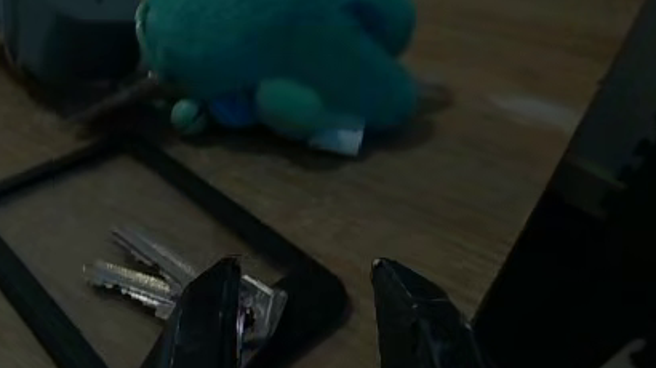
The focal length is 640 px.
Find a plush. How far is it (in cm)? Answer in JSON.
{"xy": [263, 24], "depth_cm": 20.7}
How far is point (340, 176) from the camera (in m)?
0.213
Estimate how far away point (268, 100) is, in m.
0.211
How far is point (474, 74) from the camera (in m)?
0.276
